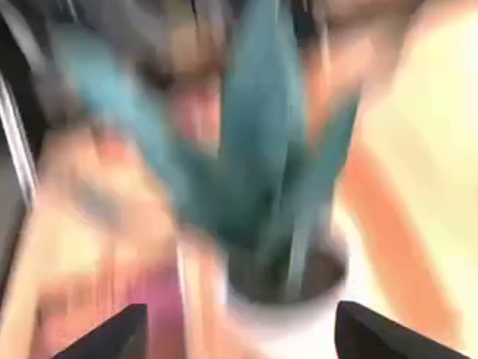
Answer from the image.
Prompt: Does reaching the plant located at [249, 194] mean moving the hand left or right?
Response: It's right for the plant located at [249, 194].

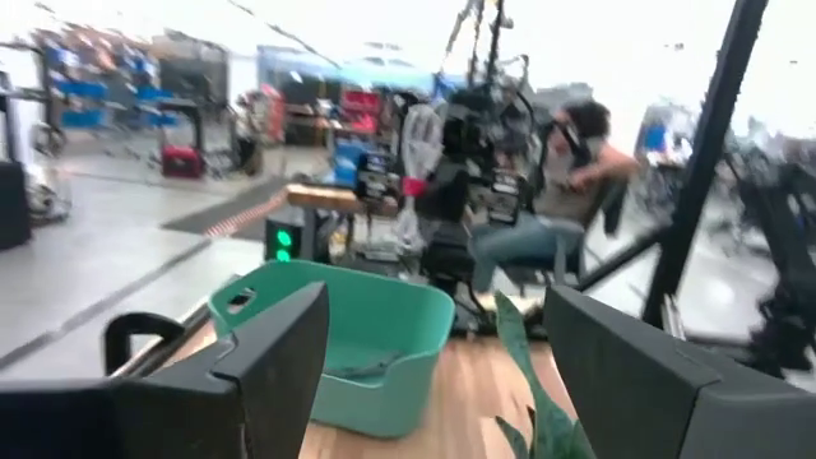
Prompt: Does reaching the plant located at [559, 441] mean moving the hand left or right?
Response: It's right for the plant located at [559, 441].

